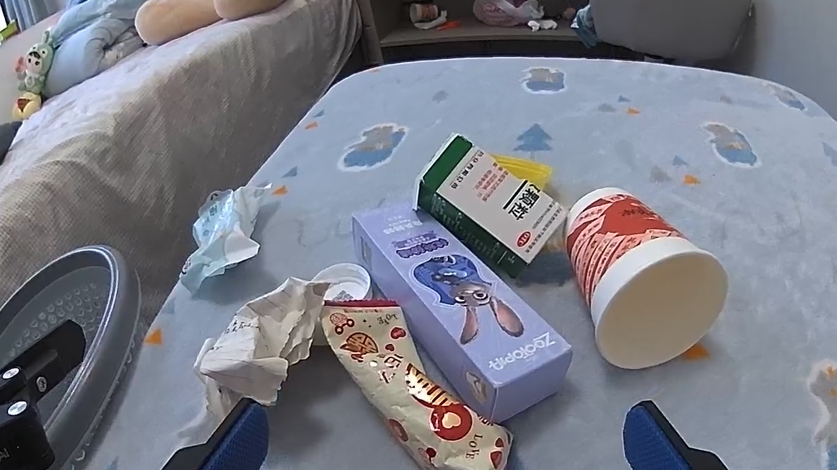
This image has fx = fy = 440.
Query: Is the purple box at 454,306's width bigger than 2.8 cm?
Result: Yes.
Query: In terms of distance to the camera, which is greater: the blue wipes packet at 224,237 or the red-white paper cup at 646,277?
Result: The blue wipes packet.
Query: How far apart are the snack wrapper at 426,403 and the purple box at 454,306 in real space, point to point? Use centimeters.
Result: 5.2 cm.
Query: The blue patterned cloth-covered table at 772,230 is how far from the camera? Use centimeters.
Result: 26.6 cm.
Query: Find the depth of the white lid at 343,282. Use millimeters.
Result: 276 mm.
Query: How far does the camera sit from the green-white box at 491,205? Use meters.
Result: 0.242 m.
